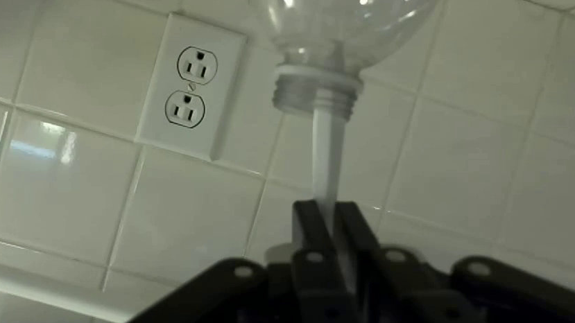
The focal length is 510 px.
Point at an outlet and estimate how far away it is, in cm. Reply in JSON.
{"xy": [191, 86], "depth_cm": 43.3}
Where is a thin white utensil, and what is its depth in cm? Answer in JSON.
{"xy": [328, 152], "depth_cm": 16.5}
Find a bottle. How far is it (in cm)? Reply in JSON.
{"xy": [342, 7], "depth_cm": 15.1}
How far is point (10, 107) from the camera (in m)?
0.424
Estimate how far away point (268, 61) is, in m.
0.441
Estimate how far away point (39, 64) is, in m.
0.424
